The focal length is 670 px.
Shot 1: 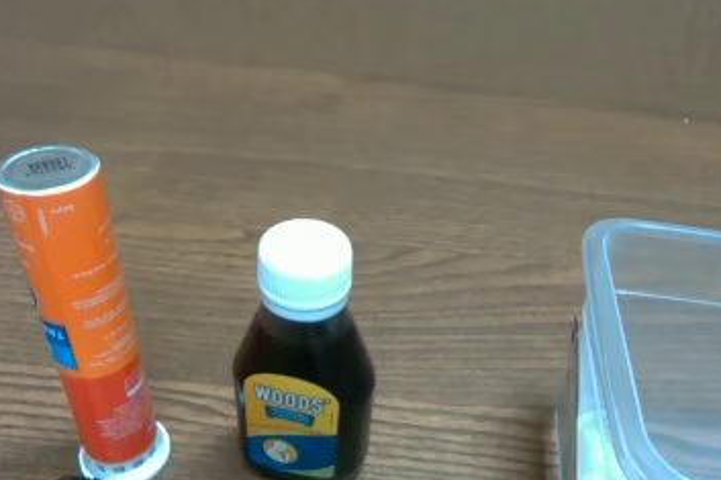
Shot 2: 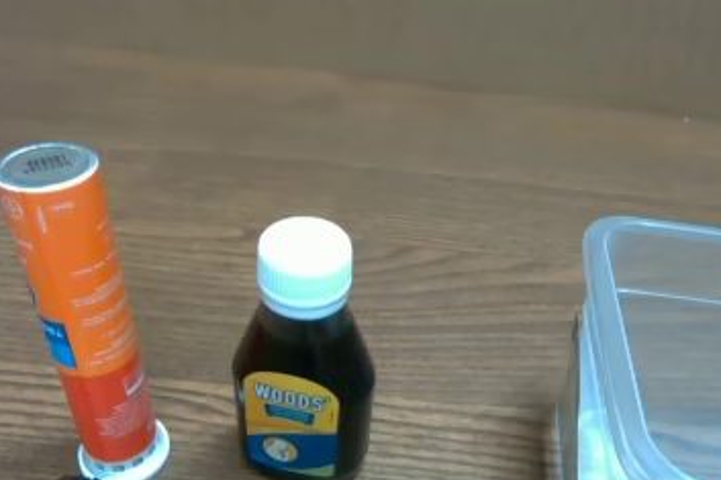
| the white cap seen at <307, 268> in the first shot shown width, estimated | 29 millimetres |
